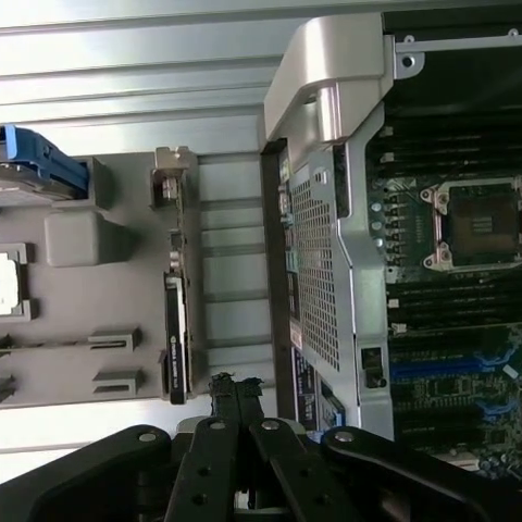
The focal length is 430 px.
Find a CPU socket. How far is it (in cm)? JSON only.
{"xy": [484, 216], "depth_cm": 35.2}
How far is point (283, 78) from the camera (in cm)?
24.4
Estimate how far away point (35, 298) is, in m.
0.364
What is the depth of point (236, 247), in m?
0.371
